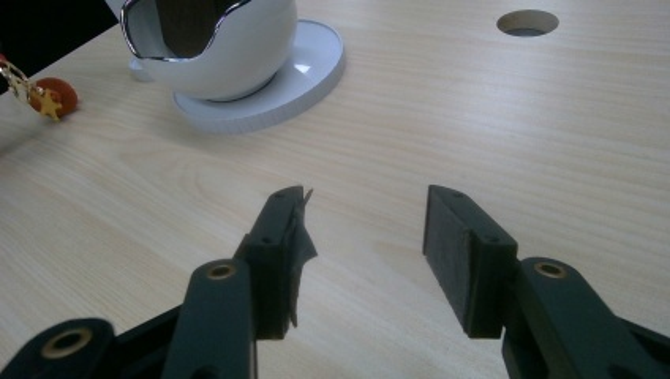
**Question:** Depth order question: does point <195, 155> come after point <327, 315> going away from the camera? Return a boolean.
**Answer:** true

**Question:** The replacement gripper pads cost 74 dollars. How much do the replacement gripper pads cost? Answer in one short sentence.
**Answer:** The replacement gripper pads cost 74 dollars.

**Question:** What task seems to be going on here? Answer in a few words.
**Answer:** Unclear; open gripper over a table.

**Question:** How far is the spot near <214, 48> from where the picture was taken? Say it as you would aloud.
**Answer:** twenty-three centimetres

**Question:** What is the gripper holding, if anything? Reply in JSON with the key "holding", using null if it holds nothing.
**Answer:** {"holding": null}

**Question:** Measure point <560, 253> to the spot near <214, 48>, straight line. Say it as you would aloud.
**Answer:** twenty-three centimetres

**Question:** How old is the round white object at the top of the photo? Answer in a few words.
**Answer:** Can't tell from the photo.

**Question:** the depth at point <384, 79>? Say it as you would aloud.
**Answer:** twenty-eight centimetres

